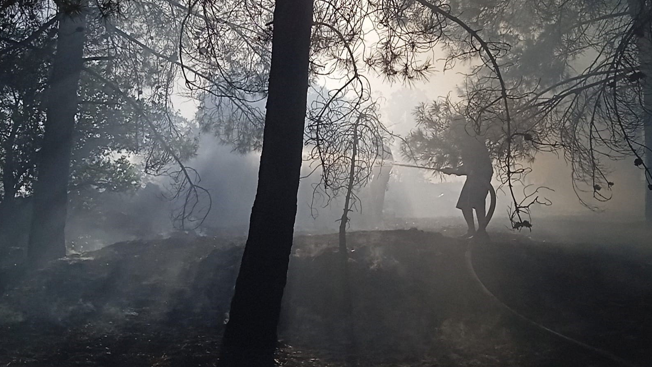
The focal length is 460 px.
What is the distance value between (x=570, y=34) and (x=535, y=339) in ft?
22.2

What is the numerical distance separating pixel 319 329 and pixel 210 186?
19935mm

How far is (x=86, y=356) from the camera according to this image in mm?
4290

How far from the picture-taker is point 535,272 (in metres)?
7.11

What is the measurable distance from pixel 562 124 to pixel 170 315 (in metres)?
5.79

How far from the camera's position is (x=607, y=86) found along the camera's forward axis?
5.40 meters

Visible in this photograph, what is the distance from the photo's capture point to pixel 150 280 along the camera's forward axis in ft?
23.9

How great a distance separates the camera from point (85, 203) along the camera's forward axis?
51.4 feet

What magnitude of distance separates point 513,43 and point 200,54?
278 inches

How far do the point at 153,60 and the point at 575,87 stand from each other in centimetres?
791

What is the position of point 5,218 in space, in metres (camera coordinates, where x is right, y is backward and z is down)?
(-8.36, -12.09, 0.90)

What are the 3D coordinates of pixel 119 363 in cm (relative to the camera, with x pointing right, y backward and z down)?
(-182, -409, 158)

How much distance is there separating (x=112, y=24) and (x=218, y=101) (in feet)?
8.25

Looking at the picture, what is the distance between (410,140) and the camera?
1008 centimetres

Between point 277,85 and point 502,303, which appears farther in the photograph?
point 502,303

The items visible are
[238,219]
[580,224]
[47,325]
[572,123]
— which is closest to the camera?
[47,325]

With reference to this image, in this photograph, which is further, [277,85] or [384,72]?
[384,72]

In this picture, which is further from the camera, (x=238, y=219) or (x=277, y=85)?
(x=238, y=219)

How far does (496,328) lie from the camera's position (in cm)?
526

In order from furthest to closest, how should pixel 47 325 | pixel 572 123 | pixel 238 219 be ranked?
pixel 238 219
pixel 572 123
pixel 47 325

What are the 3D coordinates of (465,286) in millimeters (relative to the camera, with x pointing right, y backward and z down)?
(1984, -6618, 1469)

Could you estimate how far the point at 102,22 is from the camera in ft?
28.7

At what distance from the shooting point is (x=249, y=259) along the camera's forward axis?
4.38m
